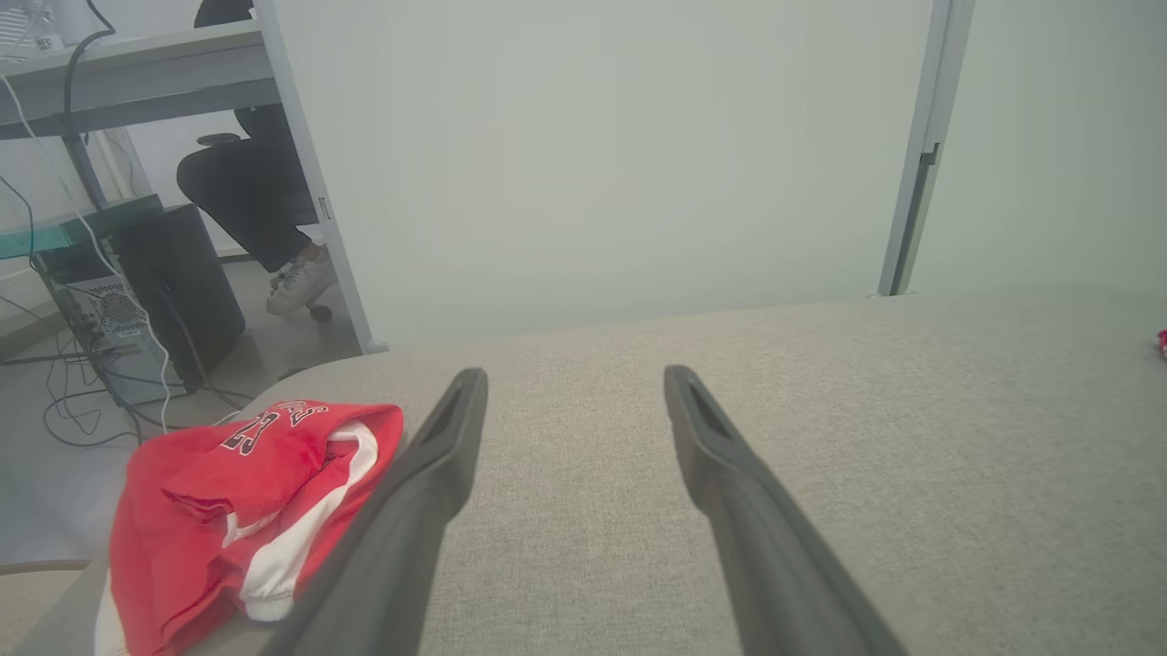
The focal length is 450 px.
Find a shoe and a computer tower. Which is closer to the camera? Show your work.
Shoe: pixel (310, 276), depth ≈ 158.3 cm
Computer tower: pixel (160, 251), depth ≈ 118.2 cm
Comparison: 118.2 < 158.3
Closer: computer tower
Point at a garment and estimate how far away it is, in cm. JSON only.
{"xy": [244, 495], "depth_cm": 23.6}
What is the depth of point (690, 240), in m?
0.783
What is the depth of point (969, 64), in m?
0.673
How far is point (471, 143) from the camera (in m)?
0.696
